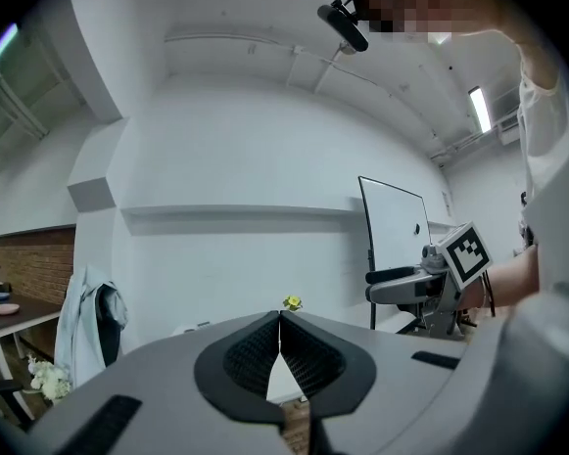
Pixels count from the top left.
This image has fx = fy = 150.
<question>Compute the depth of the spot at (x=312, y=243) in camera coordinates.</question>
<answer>116.8 centimeters</answer>
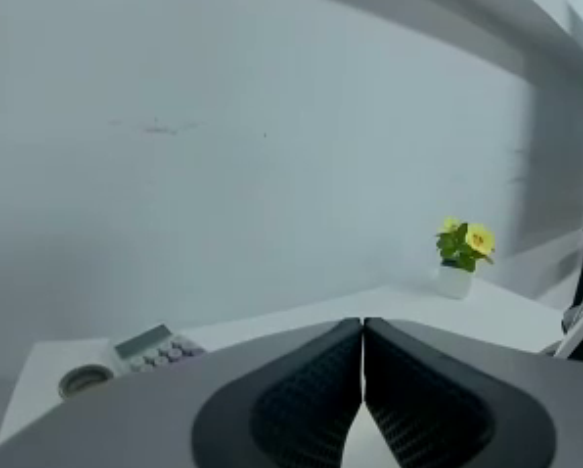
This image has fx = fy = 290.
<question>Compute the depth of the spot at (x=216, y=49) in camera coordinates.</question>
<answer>44.2 centimeters</answer>
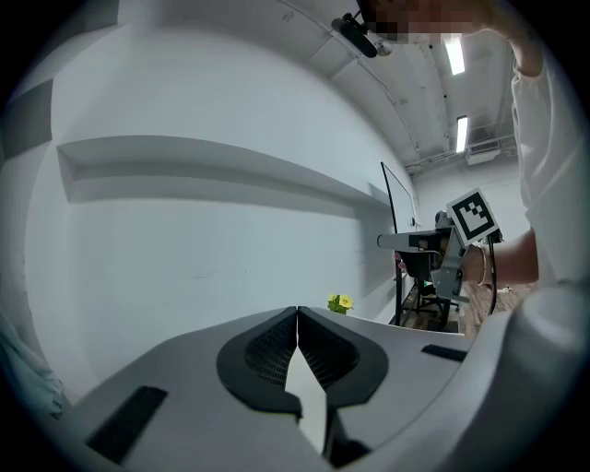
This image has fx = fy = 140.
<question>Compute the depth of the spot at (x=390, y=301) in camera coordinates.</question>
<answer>143.4 centimeters</answer>
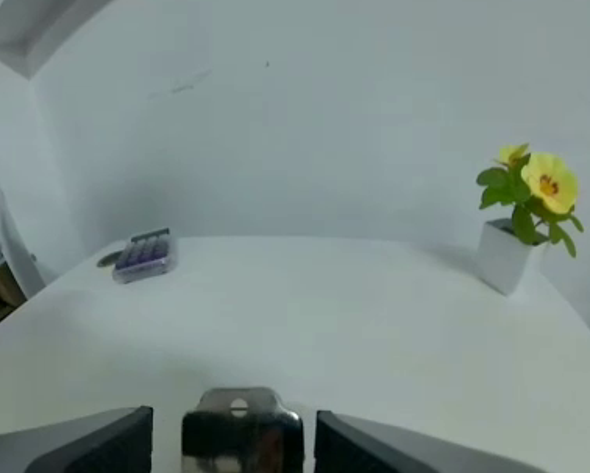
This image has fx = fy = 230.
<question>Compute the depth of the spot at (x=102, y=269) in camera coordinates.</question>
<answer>32.2 centimeters</answer>
